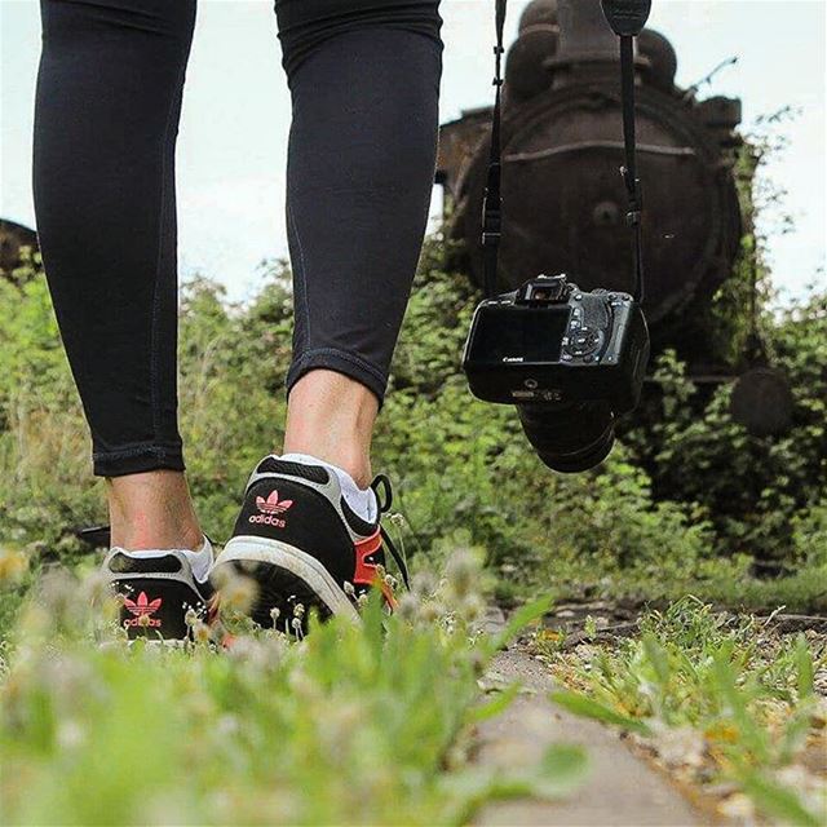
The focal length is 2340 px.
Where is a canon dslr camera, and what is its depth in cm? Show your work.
Location: (561, 366)
Endpoints: (512, 293), (610, 449)
Size in the image = √((610 − 512)² + (449 − 293)²) = 184 px
Physical size ≈ 15.7 cm
Distance from the camera = focal length × physical size / size in the image = 2340 × 15.7 / 184 = 199.7 cm
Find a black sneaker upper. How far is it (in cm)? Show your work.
Location: (313, 521)
Endpoints: (251, 476), (393, 600)
Size in the image = √((393 − 251)² + (600 − 476)²) = 189 px
Physical size ≈ 13.6 cm
Distance from the camera = focal length × physical size / size in the image = 2340 × 13.6 / 189 = 168.4 cm
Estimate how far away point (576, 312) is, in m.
2.001
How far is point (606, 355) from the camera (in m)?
1.948
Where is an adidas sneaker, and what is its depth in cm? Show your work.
Location: (306, 544)
Endpoints: (242, 508), (394, 601)
Size in the image = √((394 − 242)² + (601 − 508)²) = 178 px
Physical size ≈ 12.8 cm
Distance from the camera = focal length × physical size / size in the image = 2340 × 12.8 / 178 = 168.3 cm
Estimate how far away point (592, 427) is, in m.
2.117
